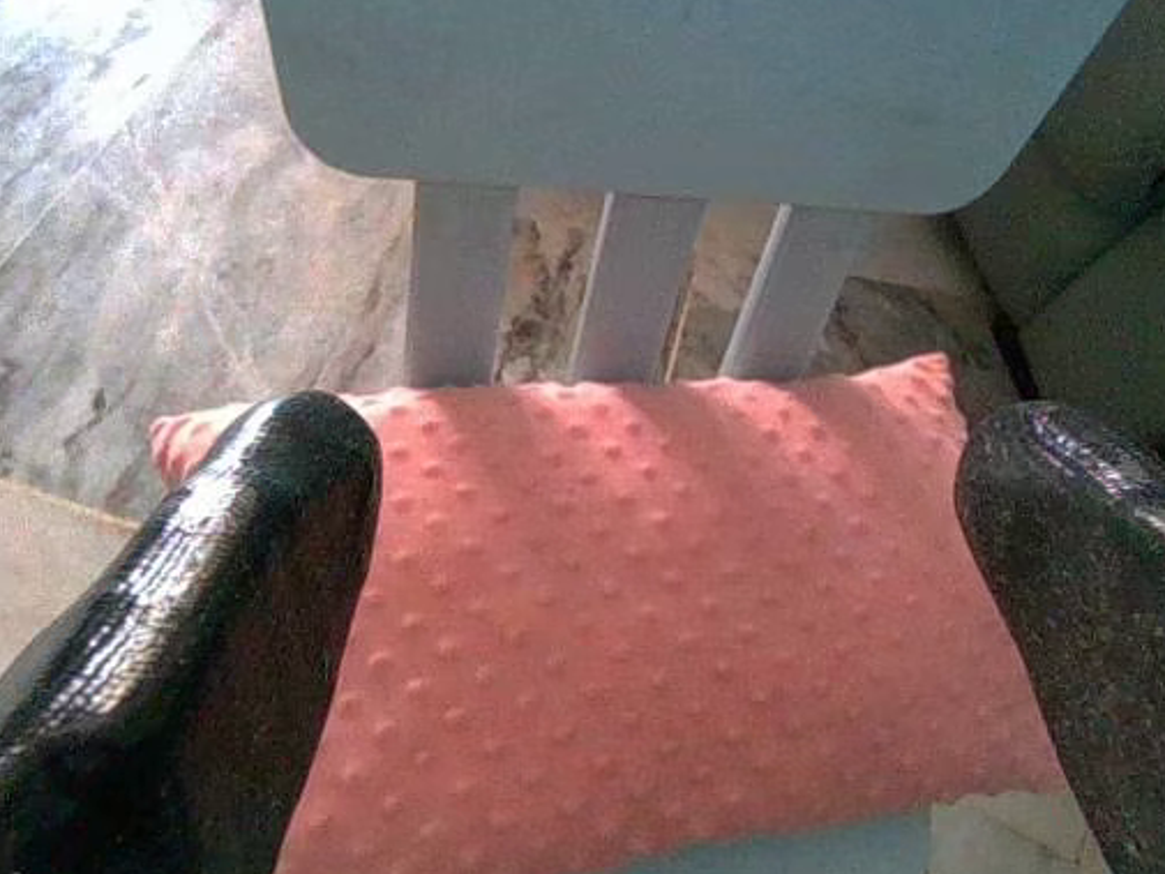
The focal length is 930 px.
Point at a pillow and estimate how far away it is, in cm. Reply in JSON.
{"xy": [674, 616], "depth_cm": 39.1}
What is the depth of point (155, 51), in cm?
95.7
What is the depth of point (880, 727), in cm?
40.1
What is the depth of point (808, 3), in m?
0.36
